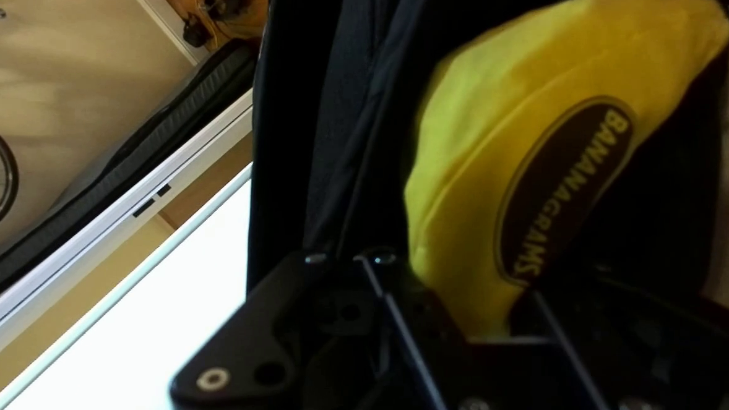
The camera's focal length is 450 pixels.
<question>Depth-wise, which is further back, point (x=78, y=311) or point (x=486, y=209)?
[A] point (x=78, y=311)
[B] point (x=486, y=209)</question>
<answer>[A]</answer>
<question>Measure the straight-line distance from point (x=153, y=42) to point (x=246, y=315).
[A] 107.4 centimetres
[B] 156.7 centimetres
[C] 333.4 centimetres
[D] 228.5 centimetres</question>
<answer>[C]</answer>
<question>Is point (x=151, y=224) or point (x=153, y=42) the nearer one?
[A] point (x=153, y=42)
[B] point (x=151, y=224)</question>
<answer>[B]</answer>
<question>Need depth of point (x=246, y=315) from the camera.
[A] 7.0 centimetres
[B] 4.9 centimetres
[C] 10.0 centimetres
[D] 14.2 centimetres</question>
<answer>[C]</answer>
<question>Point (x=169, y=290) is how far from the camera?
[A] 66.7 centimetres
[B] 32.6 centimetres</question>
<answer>[A]</answer>
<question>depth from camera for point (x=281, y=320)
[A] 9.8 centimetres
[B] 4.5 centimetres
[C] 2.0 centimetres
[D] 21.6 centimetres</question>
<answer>[A]</answer>
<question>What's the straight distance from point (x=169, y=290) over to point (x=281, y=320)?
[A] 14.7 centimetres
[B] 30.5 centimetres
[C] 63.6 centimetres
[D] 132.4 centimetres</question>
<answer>[C]</answer>
